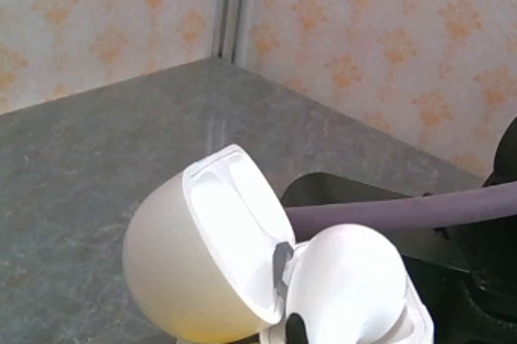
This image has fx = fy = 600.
If someone accidentally deleted half the image and the white plastic earbud seen at (347, 282) survived, which half went, left or right? Left.
If you trim the photo inward from its right edge, which gets cut off first, the white plastic earbud seen at (347, 282) or the lid seen at (206, 236)? The white plastic earbud.
